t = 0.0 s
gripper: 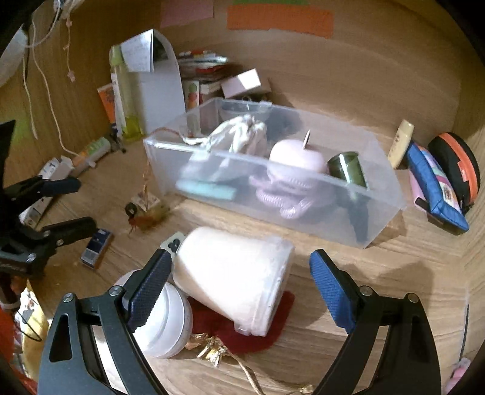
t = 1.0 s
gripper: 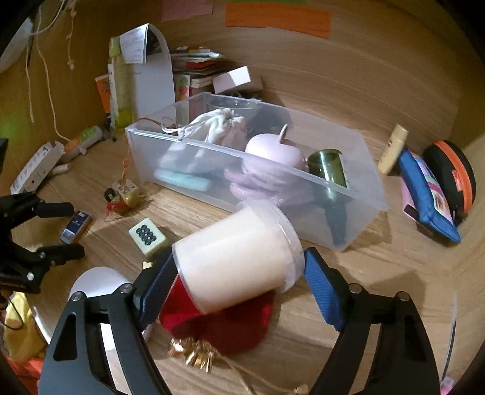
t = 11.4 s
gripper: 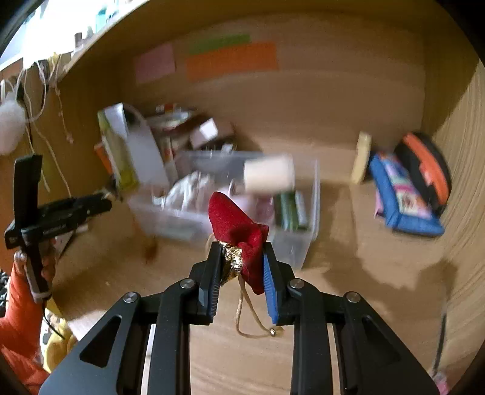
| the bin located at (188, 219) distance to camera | 0.213 metres |
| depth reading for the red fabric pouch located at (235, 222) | 0.121 metres |
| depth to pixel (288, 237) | 0.175 metres |
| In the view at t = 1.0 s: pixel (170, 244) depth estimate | 0.163 metres |
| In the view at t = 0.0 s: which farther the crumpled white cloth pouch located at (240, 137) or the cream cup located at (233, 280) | the crumpled white cloth pouch |
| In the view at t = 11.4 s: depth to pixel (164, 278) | 0.226 metres |
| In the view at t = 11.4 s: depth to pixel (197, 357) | 0.141 metres |
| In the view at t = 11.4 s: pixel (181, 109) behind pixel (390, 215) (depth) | 0.175 metres |
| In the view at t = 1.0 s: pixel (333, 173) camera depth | 0.163 metres |
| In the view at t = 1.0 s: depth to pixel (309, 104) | 0.314 metres |
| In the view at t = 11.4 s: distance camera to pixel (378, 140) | 0.295 metres |
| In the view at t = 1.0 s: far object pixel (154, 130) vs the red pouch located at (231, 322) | pixel (154, 130) |
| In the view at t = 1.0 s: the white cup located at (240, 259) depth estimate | 0.097 metres |
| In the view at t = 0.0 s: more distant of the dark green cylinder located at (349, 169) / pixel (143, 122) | pixel (143, 122) |
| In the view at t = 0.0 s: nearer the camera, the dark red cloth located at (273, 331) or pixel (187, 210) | the dark red cloth located at (273, 331) |
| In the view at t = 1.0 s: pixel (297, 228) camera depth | 0.169 metres |
